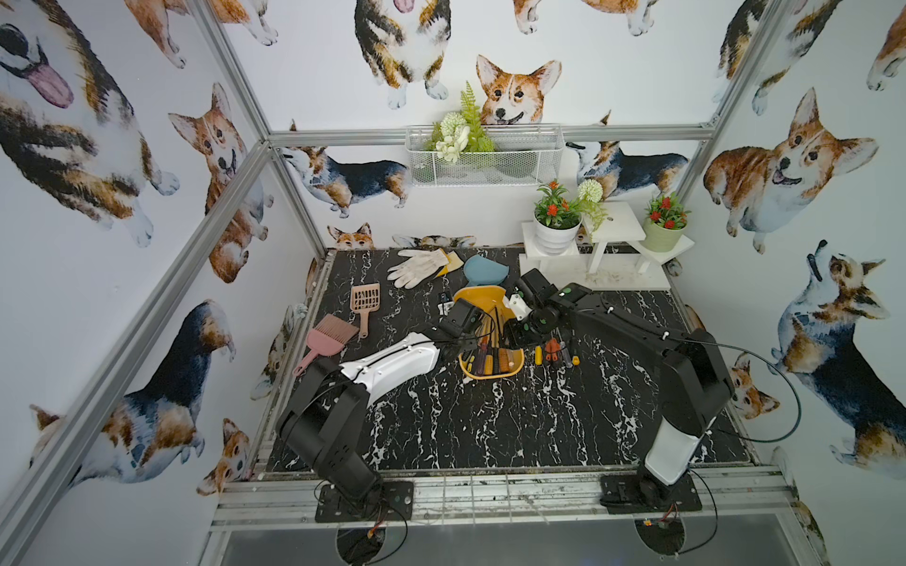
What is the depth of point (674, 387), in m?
0.481
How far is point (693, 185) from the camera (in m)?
1.059
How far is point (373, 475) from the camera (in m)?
0.641
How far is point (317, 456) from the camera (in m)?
0.442
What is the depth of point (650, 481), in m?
0.664
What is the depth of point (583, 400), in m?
0.898
